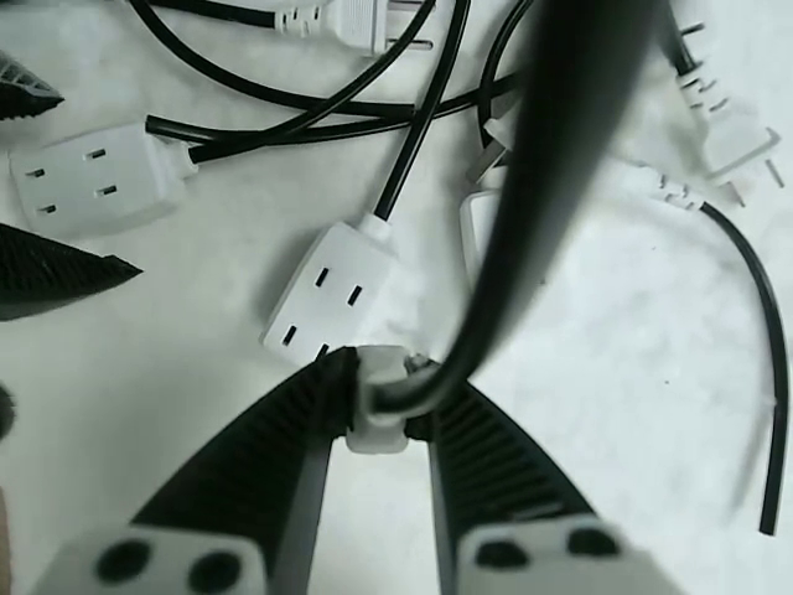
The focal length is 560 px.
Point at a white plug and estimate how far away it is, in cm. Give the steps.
Pixel: (108, 180)
Endpoints: (21, 203), (188, 159)
Apparent span = √((188 − 21)² + (203 − 159)²) = 173 px
Actual span ≈ 6.0 cm
Distance from the camera = focal length × actual span ÷ apparent span = 560 × 6.0 ÷ 173 = 19.4 cm
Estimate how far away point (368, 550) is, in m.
0.20
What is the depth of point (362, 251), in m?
0.18
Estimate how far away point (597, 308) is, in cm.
19.6
